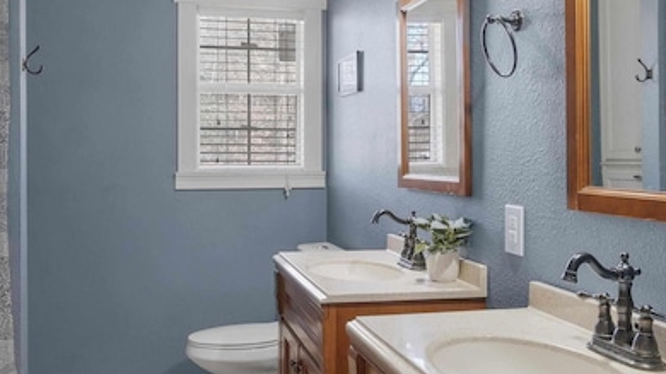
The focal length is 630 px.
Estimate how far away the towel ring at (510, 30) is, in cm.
165.6
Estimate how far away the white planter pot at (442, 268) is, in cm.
188.9
